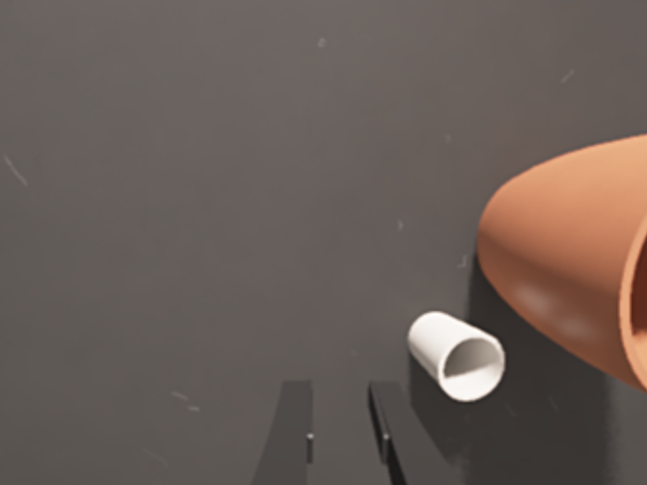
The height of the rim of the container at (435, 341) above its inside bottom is 3 cm.
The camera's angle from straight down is 15°.
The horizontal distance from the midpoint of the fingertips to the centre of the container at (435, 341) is 7 cm.
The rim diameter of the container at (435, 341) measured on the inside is 3 cm.
